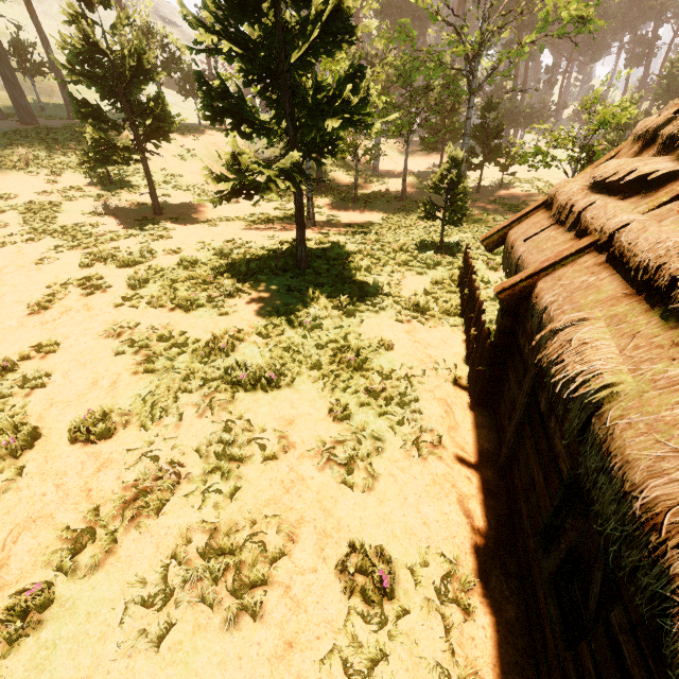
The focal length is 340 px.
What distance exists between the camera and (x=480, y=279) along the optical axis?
37.0ft

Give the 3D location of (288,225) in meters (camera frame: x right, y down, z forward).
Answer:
(-2.55, -5.65, 16.83)

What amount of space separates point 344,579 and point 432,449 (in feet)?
8.18

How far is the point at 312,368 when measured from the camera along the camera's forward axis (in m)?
7.13

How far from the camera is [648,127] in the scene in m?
4.25

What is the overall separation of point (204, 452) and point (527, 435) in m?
4.76

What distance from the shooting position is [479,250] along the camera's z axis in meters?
12.9

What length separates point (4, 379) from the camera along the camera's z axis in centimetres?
677

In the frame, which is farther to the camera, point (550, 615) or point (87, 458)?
point (87, 458)

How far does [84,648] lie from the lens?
3.44 metres

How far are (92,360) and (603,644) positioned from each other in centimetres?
878

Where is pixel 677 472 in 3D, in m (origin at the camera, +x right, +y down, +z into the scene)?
(1.66, 0.66, 1.67)

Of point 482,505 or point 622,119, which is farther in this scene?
point 622,119

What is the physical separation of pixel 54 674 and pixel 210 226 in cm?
1565

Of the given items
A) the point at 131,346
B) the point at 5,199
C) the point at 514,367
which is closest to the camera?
the point at 514,367

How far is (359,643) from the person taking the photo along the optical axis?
3.60m

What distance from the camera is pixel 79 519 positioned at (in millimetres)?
4484

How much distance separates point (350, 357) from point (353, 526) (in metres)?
3.45

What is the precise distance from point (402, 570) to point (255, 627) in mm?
1799

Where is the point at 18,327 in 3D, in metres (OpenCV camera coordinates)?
(-8.08, -0.31, 8.55)

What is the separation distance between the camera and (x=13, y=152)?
19156 mm

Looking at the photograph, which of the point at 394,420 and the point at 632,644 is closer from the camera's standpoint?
the point at 632,644

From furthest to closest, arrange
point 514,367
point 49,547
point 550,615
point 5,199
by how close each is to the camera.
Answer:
1. point 5,199
2. point 514,367
3. point 49,547
4. point 550,615
